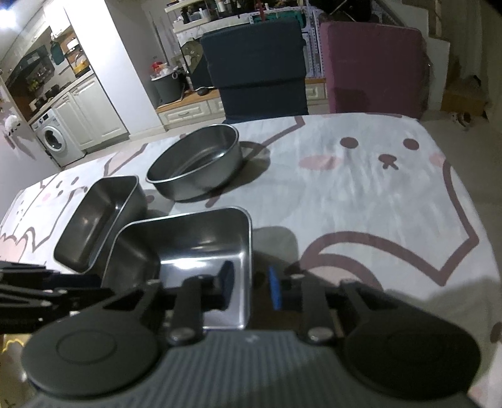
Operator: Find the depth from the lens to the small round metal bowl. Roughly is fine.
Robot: That's 29 cm.
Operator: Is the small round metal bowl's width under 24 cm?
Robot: Yep.
